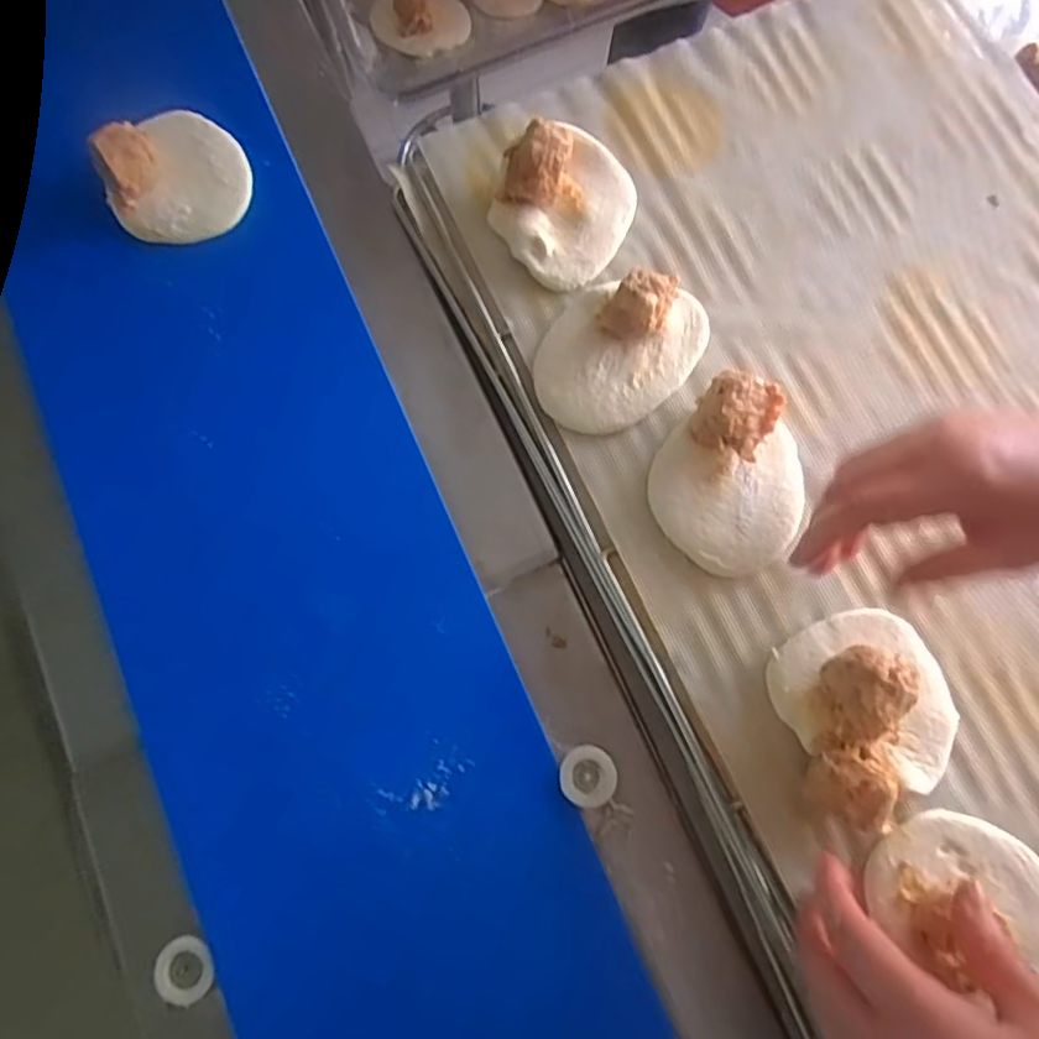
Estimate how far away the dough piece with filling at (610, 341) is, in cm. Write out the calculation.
Endpoints: (683, 288), (552, 419)
Actual span ≈ 10.7 cm
Span in pixels = √((683 − 552)² + (419 − 288)²) = 185 px
Focal length ≈ 710 px
Distance from the camera = focal length × actual span ÷ span in pixels = 710 × 10.7 ÷ 185 = 41.1 cm
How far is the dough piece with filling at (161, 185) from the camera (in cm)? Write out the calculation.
Endpoints: (98, 173), (253, 173)
Actual span ≈ 9.6 cm
Span in pixels = 253 − 98 = 155 px
Distance from the camera = focal length × actual span ÷ span in pixels = 710 × 9.6 ÷ 155 = 44.0 cm
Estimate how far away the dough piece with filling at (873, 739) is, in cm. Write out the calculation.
Endpoints: (808, 625), (885, 833)
Actual span ≈ 11.2 cm
Span in pixels = √((885 − 808)² + (833 − 625)²) = 222 px
Distance from the camera = focal length × actual span ÷ span in pixels = 710 × 11.2 ÷ 222 = 35.8 cm
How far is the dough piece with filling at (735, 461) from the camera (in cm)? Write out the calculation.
Endpoints: (730, 369), (732, 579)
Actual span ≈ 11.6 cm
Span in pixels = √((732 − 730)² + (579 − 369)²) = 210 px
Distance from the camera = focal length × actual span ÷ span in pixels = 710 × 11.6 ÷ 210 = 39.2 cm
